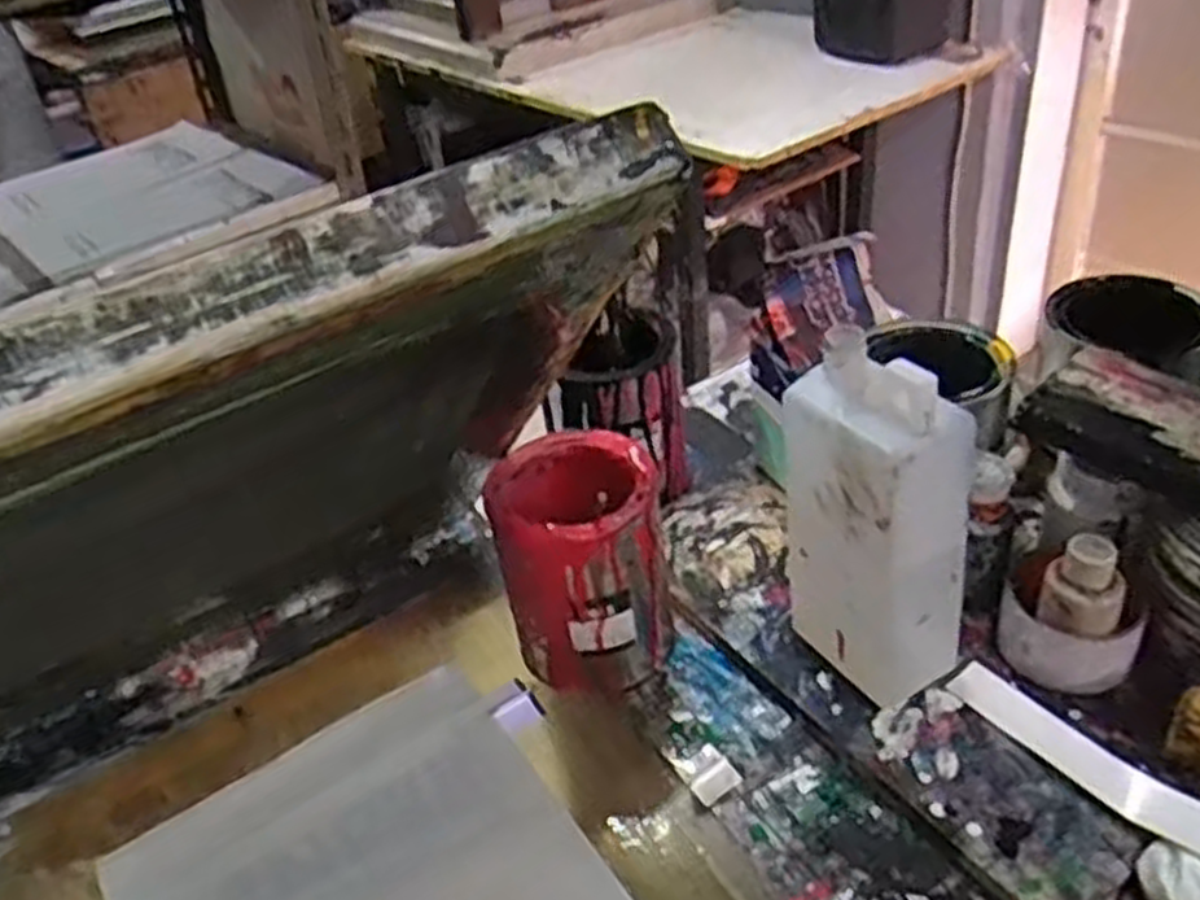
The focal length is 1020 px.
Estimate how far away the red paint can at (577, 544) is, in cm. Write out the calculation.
Edge pixels: (577, 430), (577, 690)
True span ≈ 17.3 cm
Span in the image = 690 - 430 = 260 px
Distance = focal length × true span / span in the image = 1020 × 17.3 / 260 = 67.9 cm
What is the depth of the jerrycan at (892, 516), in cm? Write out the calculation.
Edge pixels: (863, 332), (863, 694)
True span ≈ 21.3 cm
Span in the image = 694 - 332 = 362 px
Distance = focal length × true span / span in the image = 1020 × 21.3 / 362 = 60.0 cm
